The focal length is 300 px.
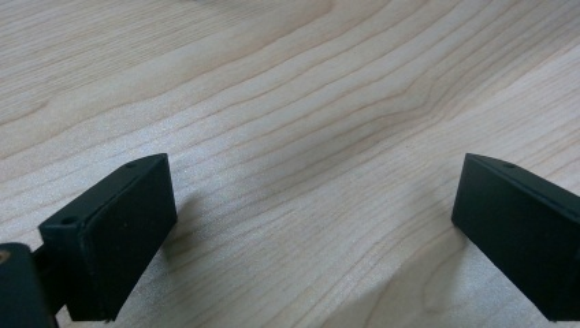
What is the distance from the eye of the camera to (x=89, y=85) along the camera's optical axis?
5.03 inches

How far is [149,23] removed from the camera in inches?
5.72

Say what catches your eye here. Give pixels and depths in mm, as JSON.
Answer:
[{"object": "pale wooden table", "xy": [287, 103], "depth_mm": 128}]

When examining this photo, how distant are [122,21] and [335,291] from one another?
15.7 centimetres

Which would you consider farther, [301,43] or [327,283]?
[301,43]

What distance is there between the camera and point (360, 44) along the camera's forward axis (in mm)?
144

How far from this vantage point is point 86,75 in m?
0.13

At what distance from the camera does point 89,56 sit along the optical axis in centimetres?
13.5

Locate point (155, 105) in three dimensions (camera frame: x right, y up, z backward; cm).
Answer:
(-5.7, 2.5, -12.4)

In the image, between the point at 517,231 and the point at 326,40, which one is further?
the point at 326,40

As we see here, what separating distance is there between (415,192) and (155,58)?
0.415 ft

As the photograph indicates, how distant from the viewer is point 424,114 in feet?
0.42

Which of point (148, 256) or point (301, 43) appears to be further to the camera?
point (301, 43)

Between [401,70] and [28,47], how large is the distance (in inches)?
6.81

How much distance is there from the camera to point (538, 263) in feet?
0.22

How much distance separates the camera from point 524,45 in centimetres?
14.7

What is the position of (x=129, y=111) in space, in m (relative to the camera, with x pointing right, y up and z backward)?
(-0.067, 0.022, -0.123)
